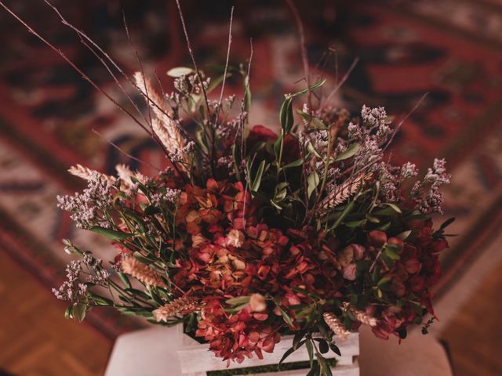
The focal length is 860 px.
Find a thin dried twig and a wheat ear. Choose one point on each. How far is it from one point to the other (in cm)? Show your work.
Thin dried twig: pixel (227, 56), depth ≈ 87.6 cm
Wheat ear: pixel (163, 121), depth ≈ 95.8 cm
Difference across the image ≈ 9.4 cm
Depth difference = 95.8 − 87.6 = 8.2 cm
Straight-line distance = √(difference across the image² + depth difference²) = √(9.4² + 8.2²) = 12.5 cm
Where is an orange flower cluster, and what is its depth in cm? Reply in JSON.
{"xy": [245, 267], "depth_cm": 86.1}
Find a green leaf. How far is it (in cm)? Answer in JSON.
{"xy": [110, 233], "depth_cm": 89.0}
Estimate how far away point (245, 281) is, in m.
0.858
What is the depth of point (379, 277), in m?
0.858
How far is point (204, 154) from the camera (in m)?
0.995
